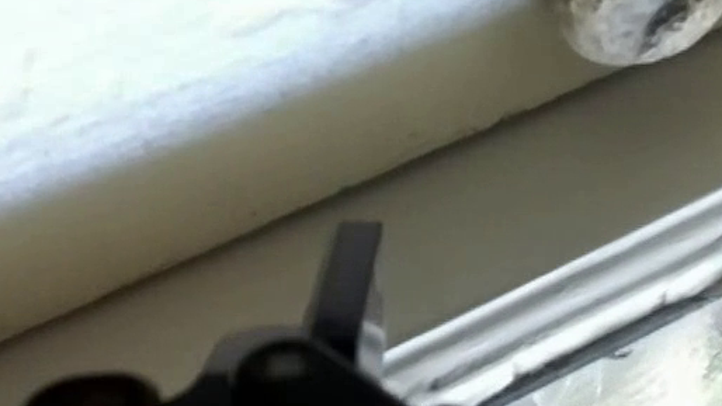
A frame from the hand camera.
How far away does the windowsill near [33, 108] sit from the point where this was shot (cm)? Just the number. 20.1
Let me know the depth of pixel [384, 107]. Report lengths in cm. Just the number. 23.2
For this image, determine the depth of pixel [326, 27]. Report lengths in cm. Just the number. 21.2
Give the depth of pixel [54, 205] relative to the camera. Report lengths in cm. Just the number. 21.7
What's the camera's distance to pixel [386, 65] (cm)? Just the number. 22.4
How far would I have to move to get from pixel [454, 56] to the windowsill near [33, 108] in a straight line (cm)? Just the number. 8.8
